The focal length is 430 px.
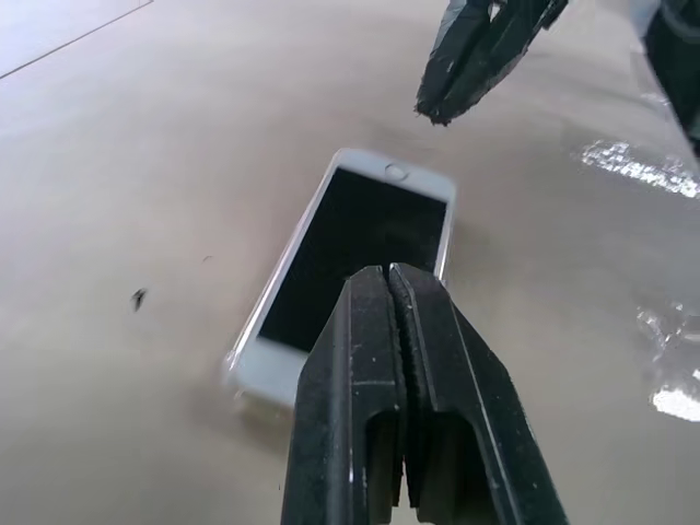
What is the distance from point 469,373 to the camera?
0.061 metres

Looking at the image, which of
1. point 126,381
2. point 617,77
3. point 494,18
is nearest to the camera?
point 126,381

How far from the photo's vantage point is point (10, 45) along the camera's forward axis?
0.702ft

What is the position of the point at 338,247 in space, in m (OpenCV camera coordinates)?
(-0.004, -0.006, 0.159)

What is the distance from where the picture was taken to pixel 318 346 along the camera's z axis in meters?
0.068

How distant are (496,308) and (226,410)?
10.2 cm

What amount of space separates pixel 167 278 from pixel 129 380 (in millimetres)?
38

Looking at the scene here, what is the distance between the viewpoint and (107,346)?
132 millimetres

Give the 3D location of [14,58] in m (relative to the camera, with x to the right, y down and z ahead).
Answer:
(-0.164, -0.101, 0.208)

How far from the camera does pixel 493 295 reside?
0.545ft

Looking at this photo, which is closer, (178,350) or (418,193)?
(178,350)

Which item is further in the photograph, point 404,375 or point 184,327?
point 184,327

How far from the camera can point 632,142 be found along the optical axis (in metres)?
0.269

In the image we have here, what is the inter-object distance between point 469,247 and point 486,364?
0.399ft

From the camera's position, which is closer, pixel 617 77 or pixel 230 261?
pixel 230 261

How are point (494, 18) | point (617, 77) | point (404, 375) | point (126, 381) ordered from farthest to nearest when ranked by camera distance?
point (617, 77), point (494, 18), point (126, 381), point (404, 375)

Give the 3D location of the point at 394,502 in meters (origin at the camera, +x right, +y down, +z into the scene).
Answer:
(0.006, 0.034, 0.061)

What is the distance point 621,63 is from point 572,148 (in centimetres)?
16.7

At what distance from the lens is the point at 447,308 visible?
71 mm

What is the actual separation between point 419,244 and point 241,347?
0.076 metres

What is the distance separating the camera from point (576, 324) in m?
0.165

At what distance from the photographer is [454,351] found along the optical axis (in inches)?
2.53

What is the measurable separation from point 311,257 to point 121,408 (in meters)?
0.075
